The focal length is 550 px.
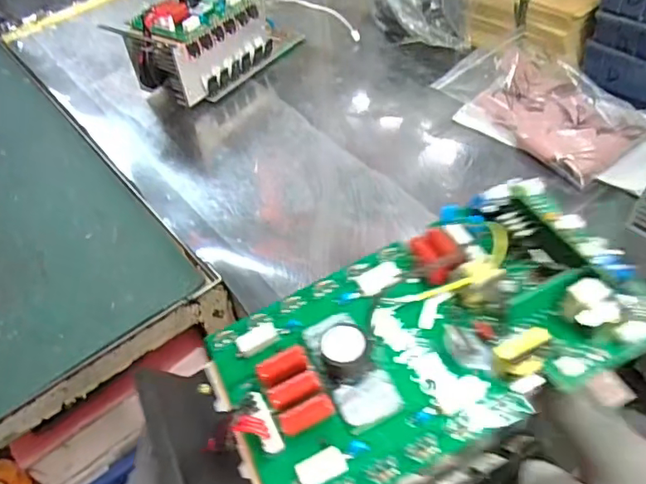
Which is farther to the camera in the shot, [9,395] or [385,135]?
[385,135]

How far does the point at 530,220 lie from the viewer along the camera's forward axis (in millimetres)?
320

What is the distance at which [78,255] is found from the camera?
571 millimetres

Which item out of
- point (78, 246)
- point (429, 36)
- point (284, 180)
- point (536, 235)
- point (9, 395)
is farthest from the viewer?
point (429, 36)

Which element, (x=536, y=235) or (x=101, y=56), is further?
(x=101, y=56)

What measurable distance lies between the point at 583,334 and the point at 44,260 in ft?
1.706

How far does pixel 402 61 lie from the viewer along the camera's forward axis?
782mm

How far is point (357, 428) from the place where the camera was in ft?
0.915

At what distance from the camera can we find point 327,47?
32.71 inches

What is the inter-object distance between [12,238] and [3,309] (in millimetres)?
107

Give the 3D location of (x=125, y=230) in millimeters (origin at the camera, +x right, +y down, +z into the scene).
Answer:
(-220, -12, 594)

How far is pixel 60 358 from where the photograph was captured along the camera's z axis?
49.2 cm

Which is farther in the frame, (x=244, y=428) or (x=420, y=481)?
(x=420, y=481)

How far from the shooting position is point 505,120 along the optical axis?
653 mm

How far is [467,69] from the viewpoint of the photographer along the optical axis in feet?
2.254

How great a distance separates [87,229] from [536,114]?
52.3 cm

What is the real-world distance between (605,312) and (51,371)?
1.465 feet

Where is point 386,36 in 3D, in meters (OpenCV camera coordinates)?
(0.091, -0.304, 0.833)

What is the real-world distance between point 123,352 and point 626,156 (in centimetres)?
55.2

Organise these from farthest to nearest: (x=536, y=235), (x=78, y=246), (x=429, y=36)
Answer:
(x=429, y=36) → (x=78, y=246) → (x=536, y=235)

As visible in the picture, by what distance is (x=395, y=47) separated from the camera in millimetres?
809

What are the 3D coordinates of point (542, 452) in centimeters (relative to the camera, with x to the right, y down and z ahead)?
(12.7, 12.3, 32.3)

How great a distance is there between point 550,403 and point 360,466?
0.361ft
